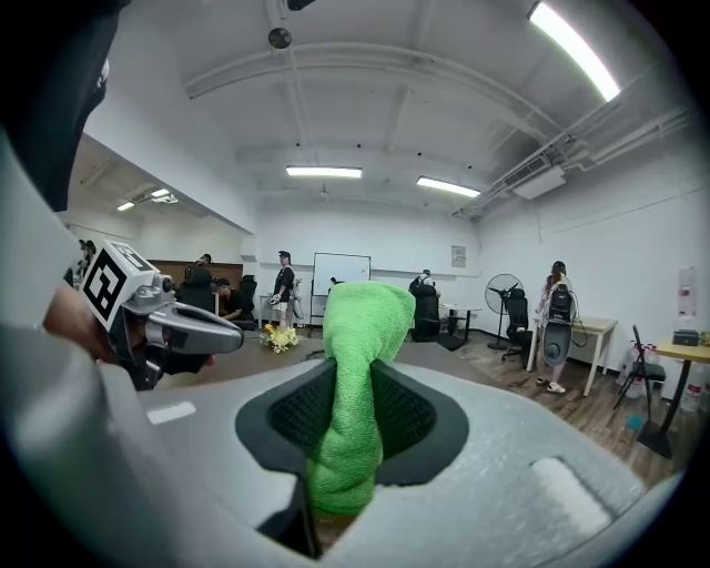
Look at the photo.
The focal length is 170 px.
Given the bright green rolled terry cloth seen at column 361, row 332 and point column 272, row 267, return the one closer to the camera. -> the bright green rolled terry cloth seen at column 361, row 332
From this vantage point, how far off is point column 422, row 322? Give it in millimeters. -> 1940 millimeters
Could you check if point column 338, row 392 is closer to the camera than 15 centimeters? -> yes
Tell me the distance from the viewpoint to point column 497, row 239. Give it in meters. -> 3.158 meters
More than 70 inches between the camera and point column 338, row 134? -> yes
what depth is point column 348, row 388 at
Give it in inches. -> 3.7 inches
